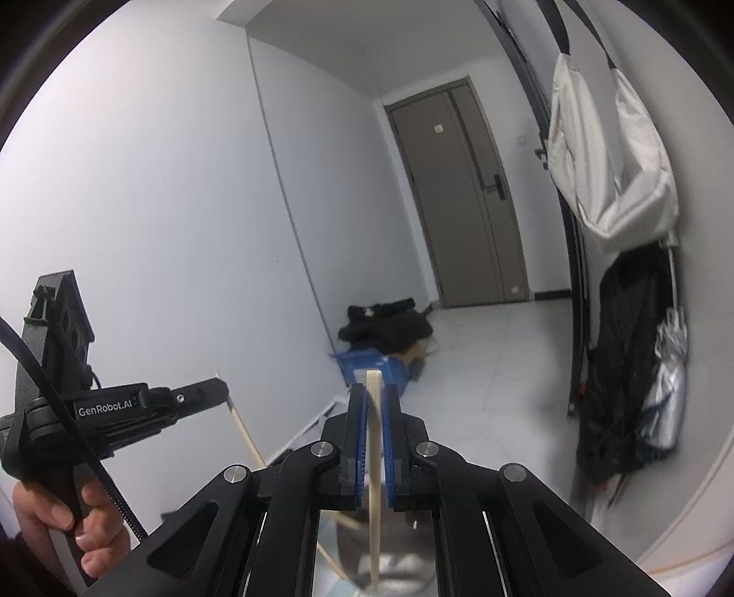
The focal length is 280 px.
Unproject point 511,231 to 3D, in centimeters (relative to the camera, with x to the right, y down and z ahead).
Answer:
(113.0, -71.7, 207.2)

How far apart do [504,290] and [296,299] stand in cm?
182.5

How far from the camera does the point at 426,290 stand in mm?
2600

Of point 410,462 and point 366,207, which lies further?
point 366,207

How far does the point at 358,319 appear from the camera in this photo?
1.46m

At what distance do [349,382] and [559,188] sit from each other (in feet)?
4.55

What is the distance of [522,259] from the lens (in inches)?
83.27

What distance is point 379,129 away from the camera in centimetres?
215.7

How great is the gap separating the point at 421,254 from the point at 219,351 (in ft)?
6.57

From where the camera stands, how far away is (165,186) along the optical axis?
2.473ft

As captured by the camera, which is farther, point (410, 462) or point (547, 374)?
point (547, 374)

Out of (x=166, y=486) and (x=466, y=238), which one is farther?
(x=466, y=238)

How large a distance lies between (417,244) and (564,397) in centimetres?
185.9

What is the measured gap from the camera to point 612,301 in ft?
1.02

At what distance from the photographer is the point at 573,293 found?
745 millimetres

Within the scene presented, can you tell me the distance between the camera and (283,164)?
4.133 feet

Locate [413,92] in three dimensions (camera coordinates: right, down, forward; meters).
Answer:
(0.346, -2.028, 1.938)
